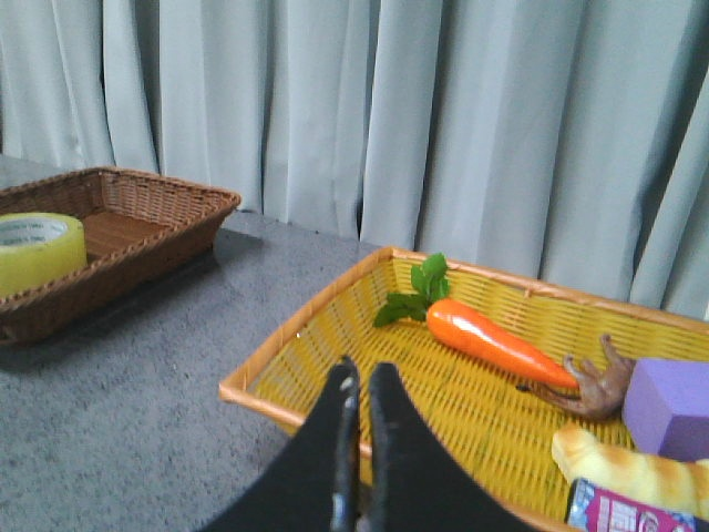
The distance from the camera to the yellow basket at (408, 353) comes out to 0.50 metres.
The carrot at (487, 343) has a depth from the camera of 0.47 metres.
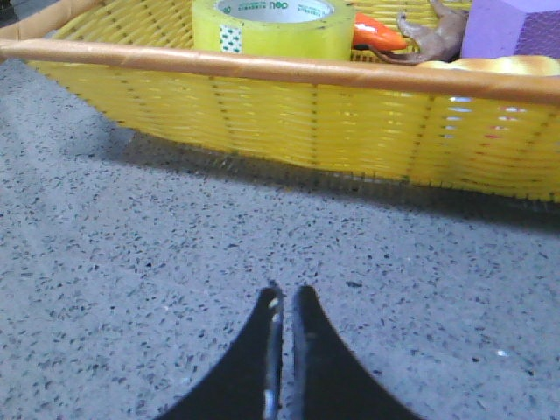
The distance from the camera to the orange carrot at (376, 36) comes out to 0.34 metres.
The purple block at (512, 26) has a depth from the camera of 0.28 metres.
